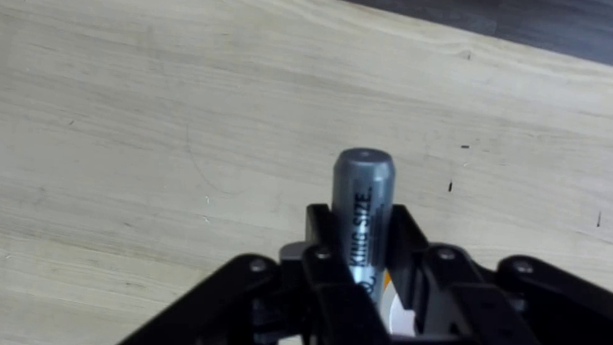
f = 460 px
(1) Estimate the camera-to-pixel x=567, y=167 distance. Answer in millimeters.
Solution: Roughly 405 mm.
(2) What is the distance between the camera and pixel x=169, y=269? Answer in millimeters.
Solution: Roughly 350 mm.
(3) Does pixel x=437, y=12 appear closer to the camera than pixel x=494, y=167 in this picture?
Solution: No.
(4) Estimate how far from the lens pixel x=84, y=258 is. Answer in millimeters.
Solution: Roughly 341 mm.
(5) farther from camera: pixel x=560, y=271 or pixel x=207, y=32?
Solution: Pixel x=207, y=32.
